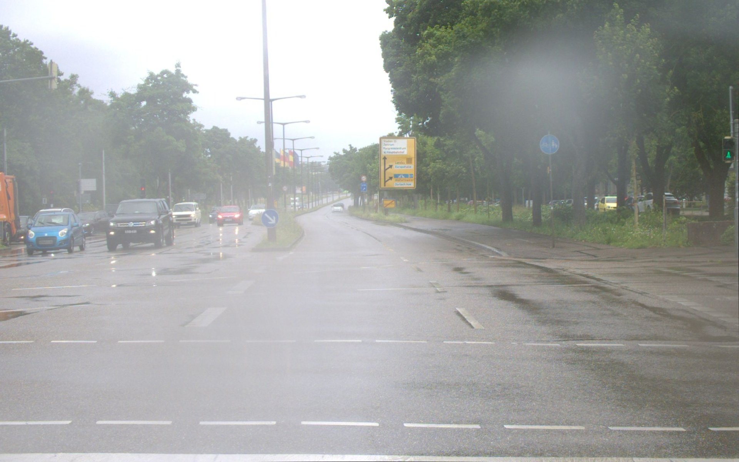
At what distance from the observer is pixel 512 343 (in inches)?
558

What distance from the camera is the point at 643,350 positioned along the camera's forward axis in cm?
1382

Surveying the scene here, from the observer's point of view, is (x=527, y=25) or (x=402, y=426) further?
(x=527, y=25)

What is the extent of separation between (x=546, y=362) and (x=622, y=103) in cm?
2931

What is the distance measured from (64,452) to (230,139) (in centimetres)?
3402

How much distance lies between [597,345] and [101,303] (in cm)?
802

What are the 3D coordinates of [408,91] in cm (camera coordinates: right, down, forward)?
(211, -685, 6747)

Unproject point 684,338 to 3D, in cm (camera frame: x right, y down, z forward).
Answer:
(360, 126, 1497)

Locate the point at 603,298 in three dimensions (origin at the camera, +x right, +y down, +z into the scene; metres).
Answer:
(3.54, 1.08, 19.71)

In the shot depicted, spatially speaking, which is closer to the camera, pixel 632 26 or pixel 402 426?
pixel 402 426

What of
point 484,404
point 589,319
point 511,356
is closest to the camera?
point 484,404

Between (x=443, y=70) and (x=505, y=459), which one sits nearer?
(x=505, y=459)

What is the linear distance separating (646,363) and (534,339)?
194cm

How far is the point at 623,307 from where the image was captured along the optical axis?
18.0 m

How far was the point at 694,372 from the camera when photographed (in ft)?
39.6

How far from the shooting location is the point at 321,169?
42008 mm

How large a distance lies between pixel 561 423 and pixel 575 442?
749mm

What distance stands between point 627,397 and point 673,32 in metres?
39.8

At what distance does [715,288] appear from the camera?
21.7m

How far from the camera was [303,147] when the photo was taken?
137ft

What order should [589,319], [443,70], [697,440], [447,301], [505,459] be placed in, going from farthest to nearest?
[443,70]
[447,301]
[589,319]
[697,440]
[505,459]

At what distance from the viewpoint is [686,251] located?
3512 cm

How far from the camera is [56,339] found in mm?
14385
